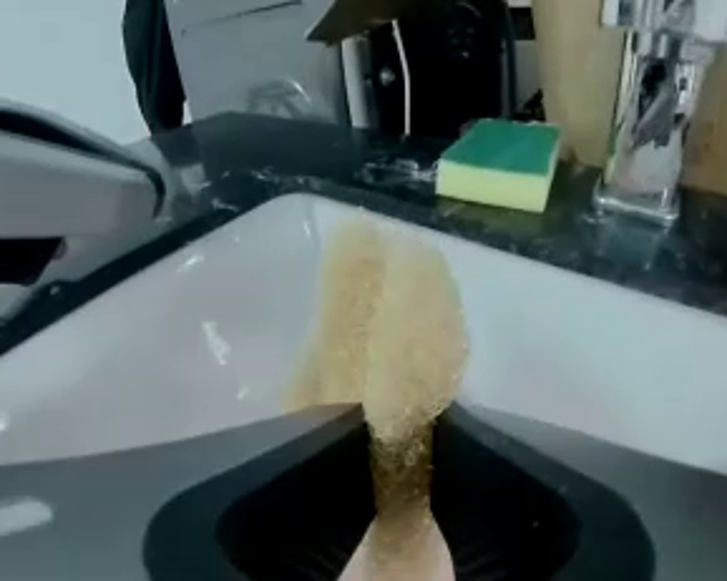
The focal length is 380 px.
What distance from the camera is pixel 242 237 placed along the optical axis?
254 mm

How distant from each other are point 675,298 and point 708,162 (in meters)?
0.11

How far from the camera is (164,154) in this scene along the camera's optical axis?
351 mm

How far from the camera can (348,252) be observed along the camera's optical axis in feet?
0.41

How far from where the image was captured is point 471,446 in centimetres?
8.9

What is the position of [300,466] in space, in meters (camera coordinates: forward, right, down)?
(0.078, -0.013, 0.037)

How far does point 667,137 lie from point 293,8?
51.0 centimetres

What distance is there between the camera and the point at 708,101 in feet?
0.49

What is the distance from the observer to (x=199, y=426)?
9.02 inches

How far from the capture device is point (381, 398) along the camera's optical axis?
0.334ft

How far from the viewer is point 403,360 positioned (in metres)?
0.10

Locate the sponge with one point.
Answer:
[383, 313]

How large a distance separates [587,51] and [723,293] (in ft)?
0.54

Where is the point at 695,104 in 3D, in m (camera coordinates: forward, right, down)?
(0.122, 0.152, -0.080)

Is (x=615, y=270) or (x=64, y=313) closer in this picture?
(x=615, y=270)

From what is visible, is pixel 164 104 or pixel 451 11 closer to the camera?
pixel 451 11

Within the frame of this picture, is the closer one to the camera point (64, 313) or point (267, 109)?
point (64, 313)

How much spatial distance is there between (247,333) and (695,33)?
301 mm
